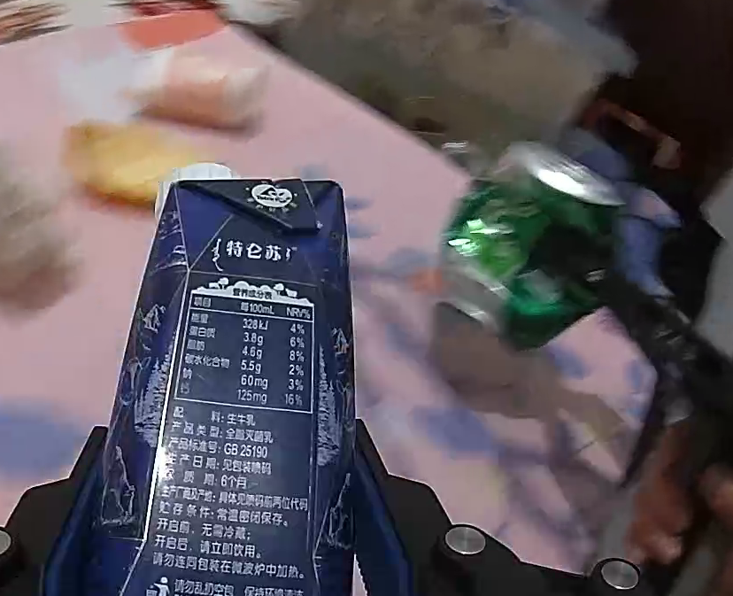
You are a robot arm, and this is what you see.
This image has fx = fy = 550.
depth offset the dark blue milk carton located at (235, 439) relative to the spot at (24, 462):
-7.3 cm.
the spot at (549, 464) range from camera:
30.1 cm.
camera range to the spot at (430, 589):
7.1 cm.
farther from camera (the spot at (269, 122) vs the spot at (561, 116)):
The spot at (561, 116).
